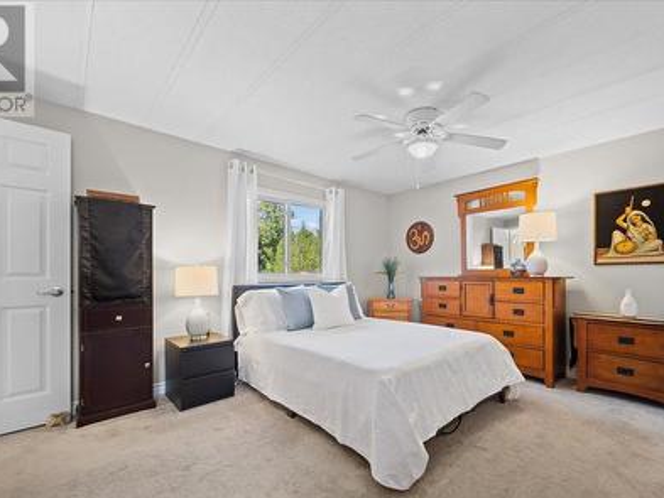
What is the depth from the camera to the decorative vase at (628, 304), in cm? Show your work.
Opposite edges: (628, 289), (628, 317)
True span parallel to the image plane ~ 26.0 cm
Apparent span = 317 - 289 = 28 px
Focal length ~ 320 px
Distance from the camera = focal length * true span / apparent span = 320 * 26.0 / 28 = 297.1 cm
